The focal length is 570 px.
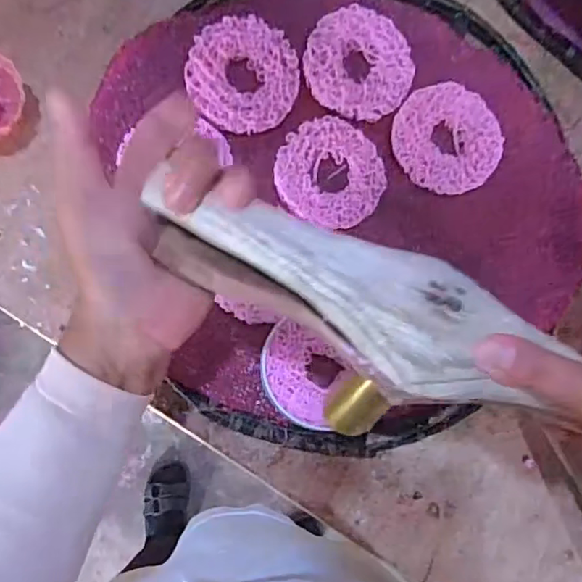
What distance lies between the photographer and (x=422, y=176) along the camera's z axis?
1.495 ft

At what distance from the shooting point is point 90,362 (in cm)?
27.5

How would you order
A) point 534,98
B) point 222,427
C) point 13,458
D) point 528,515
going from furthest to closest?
point 534,98, point 528,515, point 222,427, point 13,458

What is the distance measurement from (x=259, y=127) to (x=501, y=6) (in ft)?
0.723

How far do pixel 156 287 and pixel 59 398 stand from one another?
0.241ft

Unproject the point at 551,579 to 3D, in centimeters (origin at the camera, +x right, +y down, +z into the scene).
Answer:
(19.2, 21.7, 41.8)

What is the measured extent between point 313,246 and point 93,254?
0.104 meters

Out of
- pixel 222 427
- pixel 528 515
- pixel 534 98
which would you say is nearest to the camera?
pixel 222 427

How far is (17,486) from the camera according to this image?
0.252 meters

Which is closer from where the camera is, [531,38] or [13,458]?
[13,458]

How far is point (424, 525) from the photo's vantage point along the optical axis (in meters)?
0.406

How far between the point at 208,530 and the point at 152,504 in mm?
784

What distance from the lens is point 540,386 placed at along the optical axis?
0.248 m

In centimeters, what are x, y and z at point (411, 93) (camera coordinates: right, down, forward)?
(8.5, -13.9, 46.7)

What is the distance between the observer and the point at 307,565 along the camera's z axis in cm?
39.1

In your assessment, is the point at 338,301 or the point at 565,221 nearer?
the point at 338,301

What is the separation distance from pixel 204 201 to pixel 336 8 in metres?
0.267

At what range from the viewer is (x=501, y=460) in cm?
43.1

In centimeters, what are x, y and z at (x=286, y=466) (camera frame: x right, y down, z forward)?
(-0.4, 12.6, 39.4)

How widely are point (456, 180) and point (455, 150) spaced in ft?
0.075

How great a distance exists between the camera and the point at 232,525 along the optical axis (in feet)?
1.474

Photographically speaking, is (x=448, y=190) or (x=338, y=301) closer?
(x=338, y=301)

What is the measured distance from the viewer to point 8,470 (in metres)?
0.250
